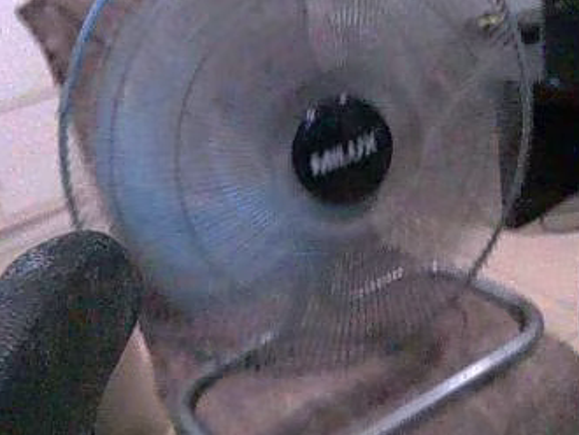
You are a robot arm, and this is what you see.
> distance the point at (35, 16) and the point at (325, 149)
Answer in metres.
About 0.419 metres.
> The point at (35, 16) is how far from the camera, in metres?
About 0.784 metres.
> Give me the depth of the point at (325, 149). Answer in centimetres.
About 55.6 centimetres.
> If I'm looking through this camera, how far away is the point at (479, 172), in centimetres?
About 62.1 centimetres.
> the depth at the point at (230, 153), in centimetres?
About 54.4 centimetres.
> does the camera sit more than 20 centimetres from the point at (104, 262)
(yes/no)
No.
